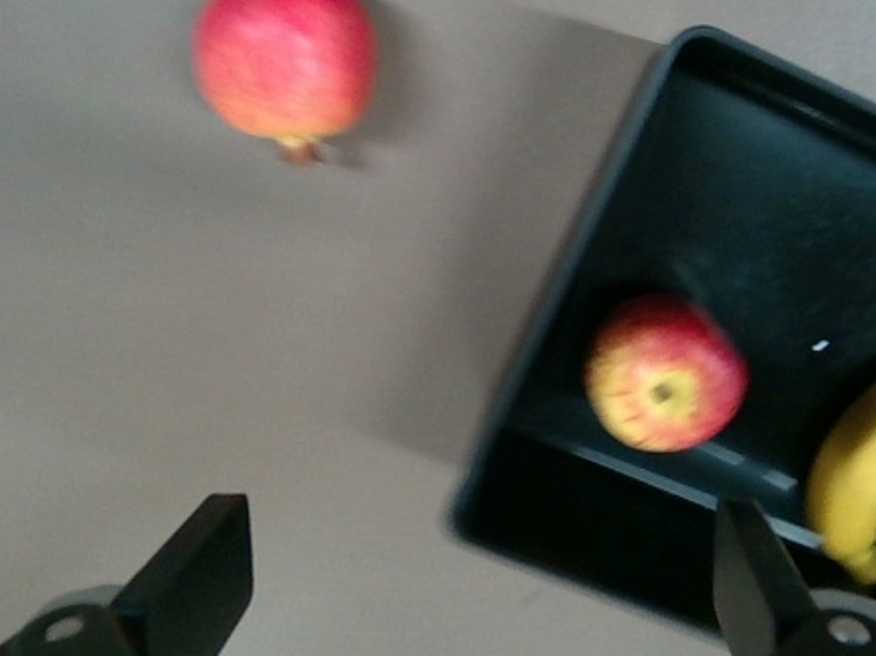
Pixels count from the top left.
Q: Stitching this image onto the right end of a panorama, would the apple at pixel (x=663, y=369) sit nearer the stitch line than the far edge?
A: no
Q: To make more packing room between the gripper and the apple, which direction should the apple be pushed, as seen from the camera, left or right?
A: right
